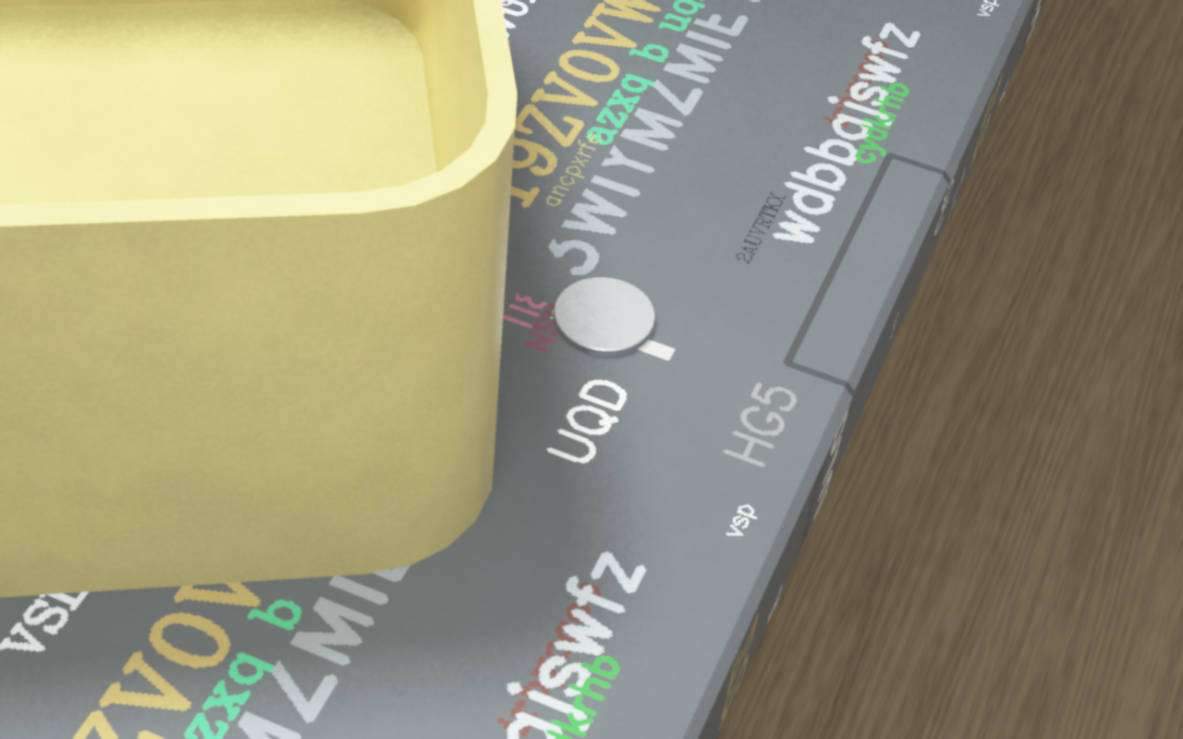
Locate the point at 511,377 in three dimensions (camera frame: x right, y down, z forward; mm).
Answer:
(-15, 1, 370)

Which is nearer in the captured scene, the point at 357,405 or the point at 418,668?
the point at 357,405

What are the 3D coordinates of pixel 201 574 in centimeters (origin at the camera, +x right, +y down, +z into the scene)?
(-6.5, 3.4, 33.1)

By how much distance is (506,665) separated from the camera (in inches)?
12.85

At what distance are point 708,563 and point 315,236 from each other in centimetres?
10.4

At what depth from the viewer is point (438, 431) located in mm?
317

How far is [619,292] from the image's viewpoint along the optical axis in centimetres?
38.4

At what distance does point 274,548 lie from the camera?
0.33 metres

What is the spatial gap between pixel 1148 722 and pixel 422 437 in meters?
0.85

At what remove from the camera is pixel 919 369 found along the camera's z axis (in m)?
1.25

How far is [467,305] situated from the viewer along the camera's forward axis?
0.987 ft

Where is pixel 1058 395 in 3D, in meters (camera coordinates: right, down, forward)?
(0.293, 0.017, 1.239)

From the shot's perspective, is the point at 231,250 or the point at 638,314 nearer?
the point at 231,250

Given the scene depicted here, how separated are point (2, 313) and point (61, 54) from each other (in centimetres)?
15.3

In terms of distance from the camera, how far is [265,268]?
28.0cm

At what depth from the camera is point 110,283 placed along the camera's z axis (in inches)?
10.96

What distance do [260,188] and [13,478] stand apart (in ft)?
0.35

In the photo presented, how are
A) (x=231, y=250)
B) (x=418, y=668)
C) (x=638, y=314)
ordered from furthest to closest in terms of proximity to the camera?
(x=638, y=314), (x=418, y=668), (x=231, y=250)

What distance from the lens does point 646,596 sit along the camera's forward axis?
0.34 m

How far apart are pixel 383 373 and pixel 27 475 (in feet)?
0.19

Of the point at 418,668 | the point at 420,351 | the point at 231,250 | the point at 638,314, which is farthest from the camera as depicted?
the point at 638,314

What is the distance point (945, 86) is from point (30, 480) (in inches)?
8.91
